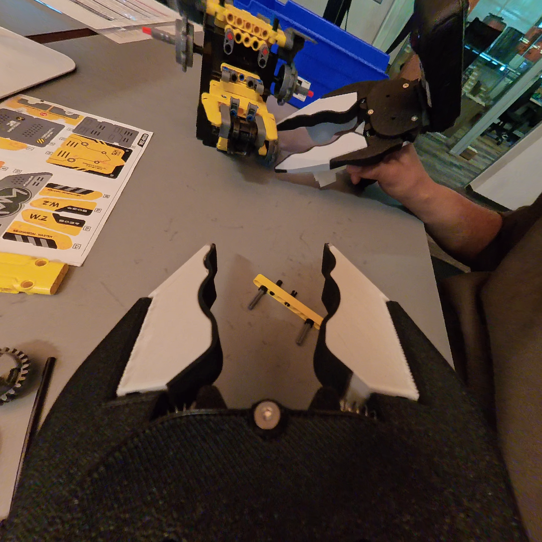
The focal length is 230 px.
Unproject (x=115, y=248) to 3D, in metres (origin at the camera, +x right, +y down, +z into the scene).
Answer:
(-0.121, -0.017, 0.177)

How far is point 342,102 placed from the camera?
10.32 inches

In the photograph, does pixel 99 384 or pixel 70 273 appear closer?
pixel 99 384

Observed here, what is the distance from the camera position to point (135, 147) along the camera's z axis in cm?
24.5

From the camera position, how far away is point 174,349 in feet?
0.235

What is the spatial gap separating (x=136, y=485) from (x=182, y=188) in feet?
0.785

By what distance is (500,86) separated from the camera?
11.145 ft

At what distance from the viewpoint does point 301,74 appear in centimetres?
39.8

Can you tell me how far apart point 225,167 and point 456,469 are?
0.976ft

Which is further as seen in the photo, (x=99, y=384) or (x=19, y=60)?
(x=19, y=60)

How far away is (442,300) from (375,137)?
216 millimetres

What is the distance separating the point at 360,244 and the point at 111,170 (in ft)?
0.907

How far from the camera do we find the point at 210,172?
0.858 feet

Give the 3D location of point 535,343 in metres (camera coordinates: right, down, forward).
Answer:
(0.213, 0.059, 0.184)

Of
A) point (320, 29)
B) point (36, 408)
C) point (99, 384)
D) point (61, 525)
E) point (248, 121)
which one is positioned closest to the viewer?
point (61, 525)

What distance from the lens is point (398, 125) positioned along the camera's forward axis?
235 mm

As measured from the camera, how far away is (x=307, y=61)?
1.257ft

